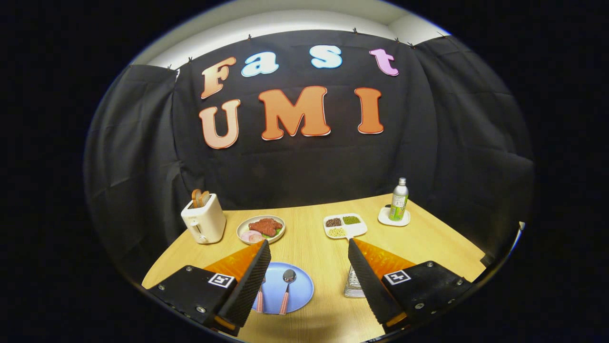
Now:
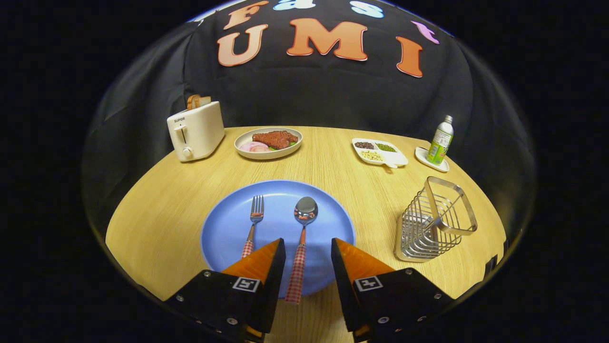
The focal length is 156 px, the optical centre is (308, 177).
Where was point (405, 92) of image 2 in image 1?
[368, 154]
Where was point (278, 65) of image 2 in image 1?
[257, 150]
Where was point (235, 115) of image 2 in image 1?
[229, 194]
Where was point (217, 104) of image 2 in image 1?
[215, 197]
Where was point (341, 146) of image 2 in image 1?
[315, 226]
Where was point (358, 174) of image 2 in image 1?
[325, 249]
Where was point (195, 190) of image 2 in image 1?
hidden
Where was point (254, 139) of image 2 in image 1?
[250, 228]
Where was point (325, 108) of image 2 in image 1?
[302, 186]
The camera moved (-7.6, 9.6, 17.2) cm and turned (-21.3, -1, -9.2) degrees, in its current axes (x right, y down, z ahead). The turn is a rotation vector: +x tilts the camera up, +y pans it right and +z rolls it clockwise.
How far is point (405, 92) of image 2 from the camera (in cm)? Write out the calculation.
Same point in image 1: (368, 154)
Lens distortion: too large to triangulate
Depth by eye ≈ 52.2 cm
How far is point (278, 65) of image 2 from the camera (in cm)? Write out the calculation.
Same point in image 1: (257, 150)
Lens distortion: too large to triangulate
Depth by eye ≈ 49.5 cm
